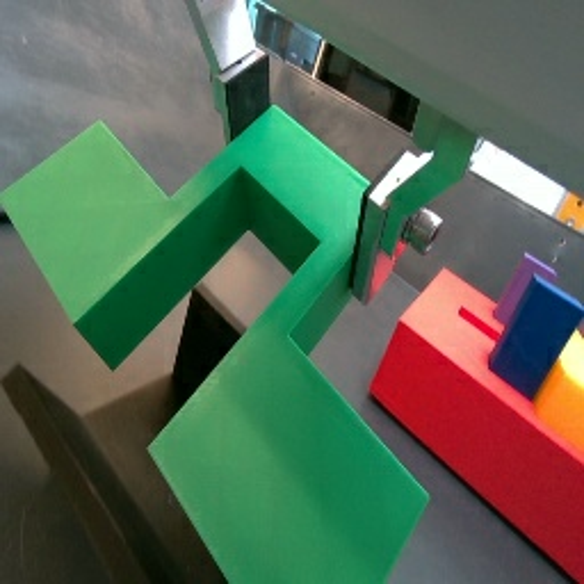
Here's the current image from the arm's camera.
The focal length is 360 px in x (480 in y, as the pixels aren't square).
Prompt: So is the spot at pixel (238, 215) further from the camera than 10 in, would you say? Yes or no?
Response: No

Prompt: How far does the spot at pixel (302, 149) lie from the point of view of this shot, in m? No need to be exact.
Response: 0.14 m.

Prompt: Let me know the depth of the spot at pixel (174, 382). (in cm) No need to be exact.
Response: Around 19 cm.

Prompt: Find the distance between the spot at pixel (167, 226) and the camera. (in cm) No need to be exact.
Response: The camera is 13 cm from the spot at pixel (167, 226).

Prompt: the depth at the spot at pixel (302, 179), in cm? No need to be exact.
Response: About 14 cm from the camera.

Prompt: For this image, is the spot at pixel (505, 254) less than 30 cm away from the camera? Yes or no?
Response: No

